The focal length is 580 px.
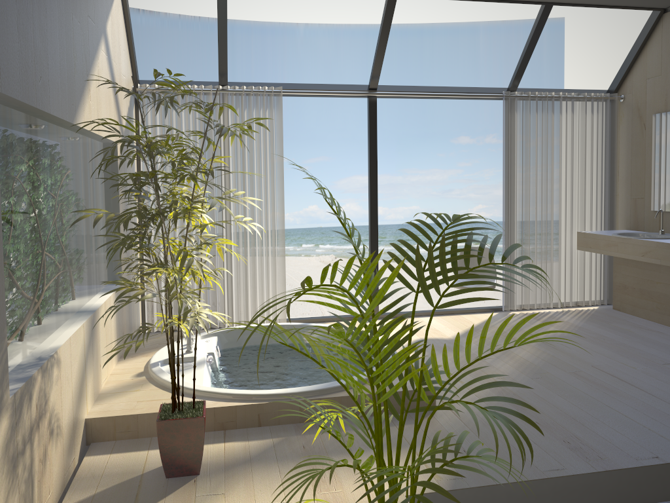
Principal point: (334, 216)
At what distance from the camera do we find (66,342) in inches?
99.7

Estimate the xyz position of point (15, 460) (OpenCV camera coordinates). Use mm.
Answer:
(-1038, 792, 1880)

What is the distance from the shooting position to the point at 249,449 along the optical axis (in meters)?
2.76

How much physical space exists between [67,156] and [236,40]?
1293 cm

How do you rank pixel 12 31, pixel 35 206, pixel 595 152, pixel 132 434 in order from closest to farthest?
pixel 12 31, pixel 35 206, pixel 132 434, pixel 595 152

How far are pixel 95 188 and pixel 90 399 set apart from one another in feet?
3.98

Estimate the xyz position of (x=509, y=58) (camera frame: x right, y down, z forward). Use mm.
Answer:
(4628, -4192, 15374)

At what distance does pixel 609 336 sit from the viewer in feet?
15.3

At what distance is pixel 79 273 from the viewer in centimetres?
300

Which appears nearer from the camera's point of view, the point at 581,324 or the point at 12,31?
the point at 12,31

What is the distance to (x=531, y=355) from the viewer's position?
4.18 metres

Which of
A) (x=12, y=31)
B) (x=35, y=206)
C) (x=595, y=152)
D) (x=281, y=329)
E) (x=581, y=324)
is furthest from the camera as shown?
(x=595, y=152)

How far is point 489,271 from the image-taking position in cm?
157

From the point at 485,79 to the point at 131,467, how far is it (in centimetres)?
1459

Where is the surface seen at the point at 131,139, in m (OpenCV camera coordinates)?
(-0.86, -0.33, 2.45)

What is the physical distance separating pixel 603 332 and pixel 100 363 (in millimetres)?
3877

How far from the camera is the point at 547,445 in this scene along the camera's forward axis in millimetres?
2764

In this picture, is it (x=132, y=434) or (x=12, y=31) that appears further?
(x=132, y=434)

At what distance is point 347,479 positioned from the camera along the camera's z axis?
247 centimetres

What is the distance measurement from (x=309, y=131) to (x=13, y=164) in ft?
44.6

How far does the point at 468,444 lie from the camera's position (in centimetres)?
278

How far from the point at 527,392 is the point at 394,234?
1239 centimetres

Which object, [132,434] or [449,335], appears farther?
[449,335]
